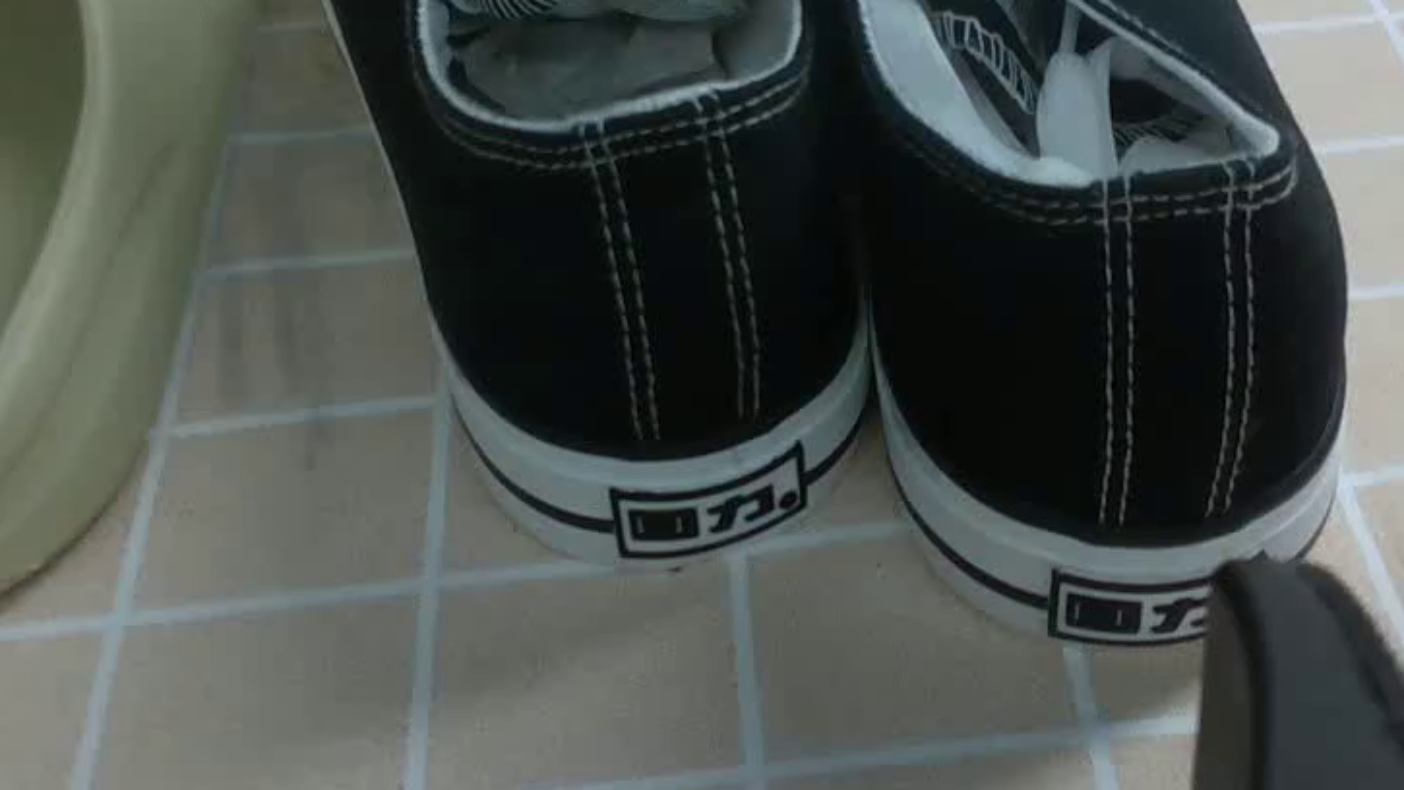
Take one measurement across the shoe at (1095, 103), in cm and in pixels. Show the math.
Physical size ≈ 5.5 cm
Endpoints: (856, 157), (1264, 65)
Apparent size = √((1264 − 856)² + (157 − 65)²) = 418 px
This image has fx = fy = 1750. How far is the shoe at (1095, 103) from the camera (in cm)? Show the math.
Depth = focal length × physical size ÷ apparent size = 1750 × 5.5 ÷ 418 = 23.0 cm
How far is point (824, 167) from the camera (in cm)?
24.5
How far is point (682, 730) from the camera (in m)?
0.260
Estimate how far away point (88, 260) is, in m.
0.296
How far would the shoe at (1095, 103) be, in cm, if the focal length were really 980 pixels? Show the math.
Depth = focal length × physical size ÷ apparent size = 980 × 5.5 ÷ 418 = 12.9 cm
